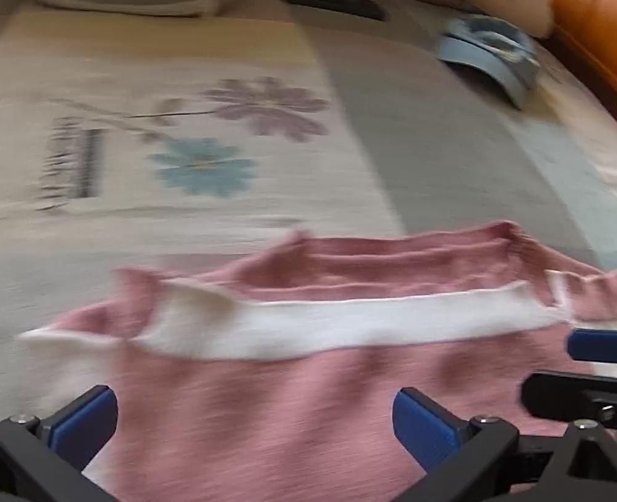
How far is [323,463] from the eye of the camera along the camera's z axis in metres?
0.182

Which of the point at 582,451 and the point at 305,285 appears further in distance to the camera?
the point at 305,285

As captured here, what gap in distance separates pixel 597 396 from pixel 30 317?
0.258 metres

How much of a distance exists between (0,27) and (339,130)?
1.254 ft

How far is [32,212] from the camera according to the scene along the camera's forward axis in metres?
0.241

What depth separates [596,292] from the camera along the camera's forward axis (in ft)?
1.092

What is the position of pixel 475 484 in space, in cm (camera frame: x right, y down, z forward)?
(3.2, 4.2, 7.2)

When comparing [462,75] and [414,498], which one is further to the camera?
[462,75]

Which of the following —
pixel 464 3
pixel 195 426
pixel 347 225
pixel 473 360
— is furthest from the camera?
pixel 464 3

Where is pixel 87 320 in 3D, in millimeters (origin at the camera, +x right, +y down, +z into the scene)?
(-101, 31, 189)

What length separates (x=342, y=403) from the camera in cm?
20.1

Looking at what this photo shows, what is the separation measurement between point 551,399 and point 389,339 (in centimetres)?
9.6

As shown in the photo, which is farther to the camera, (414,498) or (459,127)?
(459,127)

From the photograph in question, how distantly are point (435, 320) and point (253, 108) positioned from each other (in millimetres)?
236

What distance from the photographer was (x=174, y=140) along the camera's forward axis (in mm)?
323

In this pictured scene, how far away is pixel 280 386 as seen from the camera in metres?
0.204

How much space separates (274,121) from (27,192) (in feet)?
0.677

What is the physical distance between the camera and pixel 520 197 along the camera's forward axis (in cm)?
41.5

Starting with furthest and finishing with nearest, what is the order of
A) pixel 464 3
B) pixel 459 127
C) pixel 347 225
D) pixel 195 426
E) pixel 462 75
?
pixel 464 3, pixel 462 75, pixel 459 127, pixel 347 225, pixel 195 426

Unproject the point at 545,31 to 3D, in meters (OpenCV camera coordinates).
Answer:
(0.550, -0.503, 0.852)

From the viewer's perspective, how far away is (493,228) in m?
0.347

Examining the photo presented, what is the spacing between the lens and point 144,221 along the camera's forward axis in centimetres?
26.5

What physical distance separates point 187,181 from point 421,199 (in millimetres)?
182
